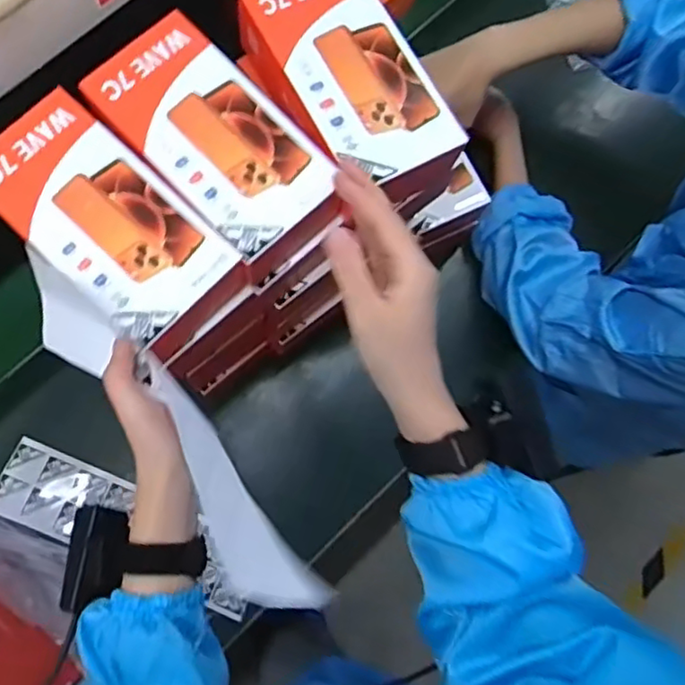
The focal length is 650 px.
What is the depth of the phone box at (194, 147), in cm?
47.5
